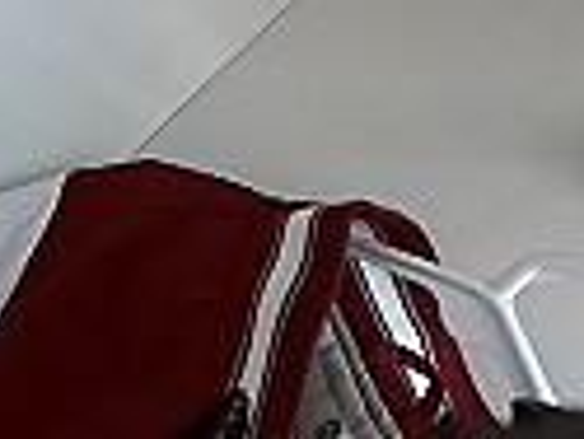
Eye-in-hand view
Operator: What's the spatial distance between the spot at (175, 385) and the collar at (301, 268)?
Robot: approx 8.6 centimeters
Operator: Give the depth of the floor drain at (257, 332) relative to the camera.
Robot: I can't tell, because I don't see any floor drain.
